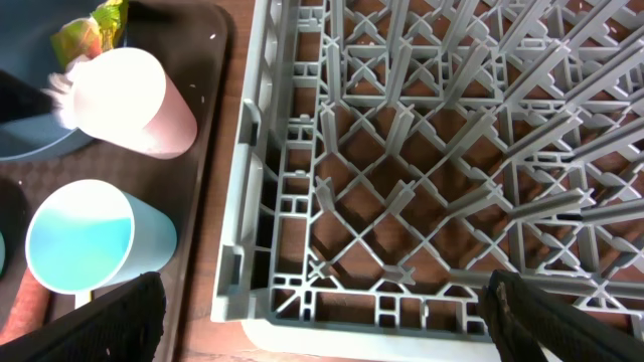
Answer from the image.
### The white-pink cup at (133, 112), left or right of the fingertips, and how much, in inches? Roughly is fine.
Something like 6 in left.

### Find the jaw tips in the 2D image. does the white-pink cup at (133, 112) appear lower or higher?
In the 2D image, the white-pink cup at (133, 112) appears higher than the jaw tips.

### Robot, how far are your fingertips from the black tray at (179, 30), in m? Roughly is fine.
Distance is 0.37 m.

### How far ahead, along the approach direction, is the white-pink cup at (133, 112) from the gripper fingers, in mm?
I'd say 192 mm.

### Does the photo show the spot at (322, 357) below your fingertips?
Yes.

